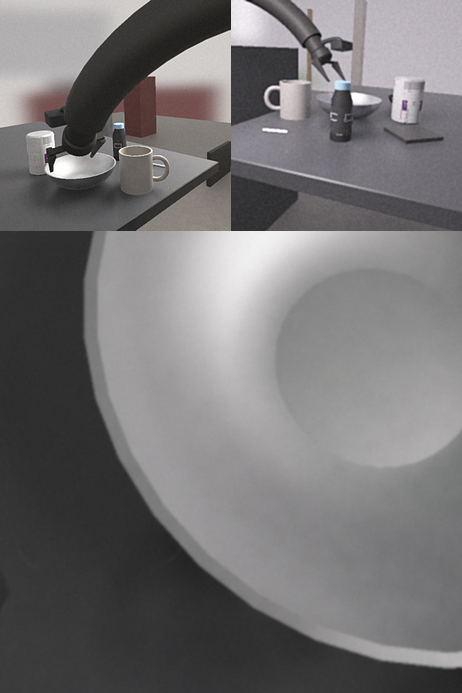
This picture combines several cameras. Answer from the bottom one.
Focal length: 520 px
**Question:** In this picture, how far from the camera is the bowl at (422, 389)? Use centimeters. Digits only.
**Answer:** 17.0

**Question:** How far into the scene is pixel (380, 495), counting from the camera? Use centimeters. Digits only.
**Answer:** 16.2

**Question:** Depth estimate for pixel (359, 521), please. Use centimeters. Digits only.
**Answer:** 15.6

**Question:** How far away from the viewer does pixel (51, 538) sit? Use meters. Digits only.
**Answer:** 0.161

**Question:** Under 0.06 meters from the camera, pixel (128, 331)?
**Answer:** no

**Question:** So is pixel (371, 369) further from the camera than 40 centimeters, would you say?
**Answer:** no

